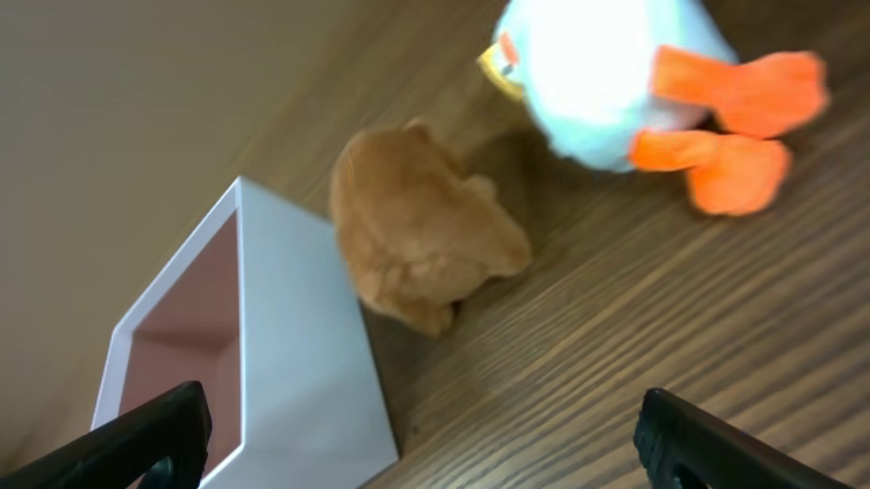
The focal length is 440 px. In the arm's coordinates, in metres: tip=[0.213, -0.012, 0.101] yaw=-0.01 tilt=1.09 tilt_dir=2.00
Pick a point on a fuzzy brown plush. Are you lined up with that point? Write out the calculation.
Fuzzy brown plush: at (430, 237)
Spot straight below the gripper: (614, 442)
Gap right in the image ≈ -0.045 m
Gap up in the image ≈ 0.082 m
Image right, in the arm's axes = (cos(yaw), sin(yaw)) = (cos(-0.01), sin(-0.01)) = (1.000, -0.010)
Image up, in the arm's axes = (-sin(yaw), cos(yaw)) = (0.010, 1.000)
Move = gap right × image right + gap up × image up = -0.045 × (1.000, -0.010) + 0.082 × (0.010, 1.000) = (-0.044, 0.082) m
Goal = tip + move = (0.213, -0.012) + (-0.044, 0.082) = (0.169, 0.070) m
Length of the move = √((-0.044)² + 0.082²) = 0.093 m
Lined up (within 0.02 m)? 0.093 ≥ 0.02, so no
